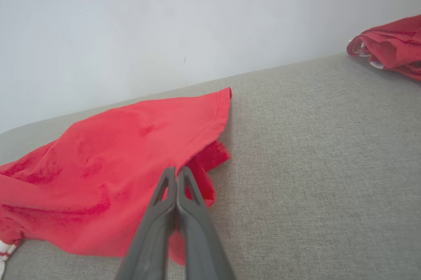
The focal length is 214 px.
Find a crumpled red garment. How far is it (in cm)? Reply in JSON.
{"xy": [412, 42], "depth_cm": 22.4}
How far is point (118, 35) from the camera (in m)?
0.507
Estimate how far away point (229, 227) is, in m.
0.181
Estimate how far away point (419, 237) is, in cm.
14.0
